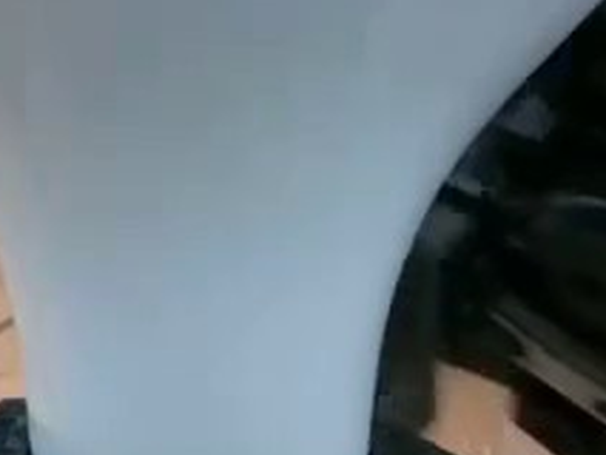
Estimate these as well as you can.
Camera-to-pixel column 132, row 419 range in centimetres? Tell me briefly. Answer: The distance between the lens and pixel column 132, row 419 is 7.4 centimeters.
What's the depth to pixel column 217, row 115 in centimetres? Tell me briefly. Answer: Seen from the camera, pixel column 217, row 115 lies at a depth of 6.5 centimeters.
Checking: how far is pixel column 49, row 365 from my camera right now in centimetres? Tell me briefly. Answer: The camera sees pixel column 49, row 365 at a depth of 7.6 centimeters.
